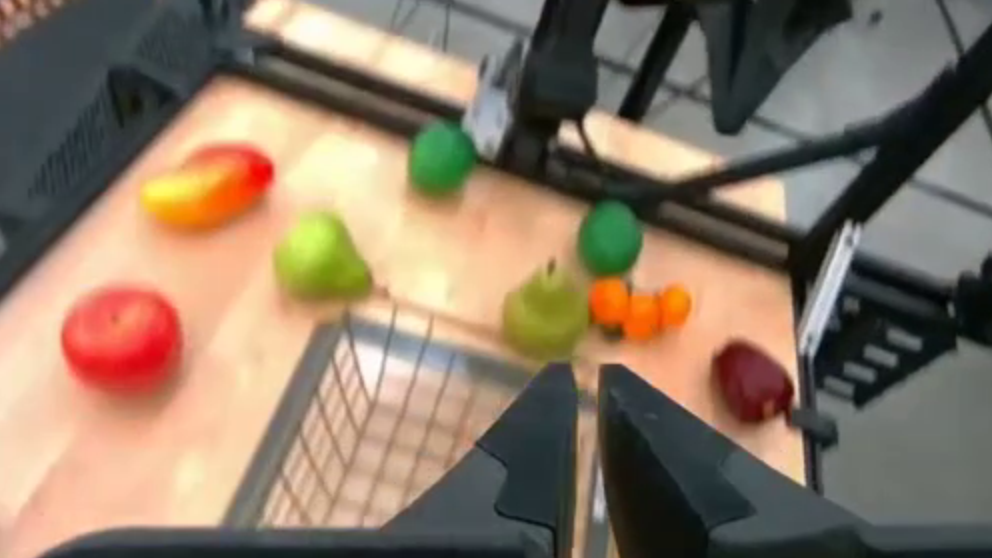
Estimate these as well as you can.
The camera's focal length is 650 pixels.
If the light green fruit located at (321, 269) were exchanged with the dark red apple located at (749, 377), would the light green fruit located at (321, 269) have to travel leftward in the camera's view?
no
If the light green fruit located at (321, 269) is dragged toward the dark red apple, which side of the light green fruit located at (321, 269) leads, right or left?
right
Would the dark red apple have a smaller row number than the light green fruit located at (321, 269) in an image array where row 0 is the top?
no
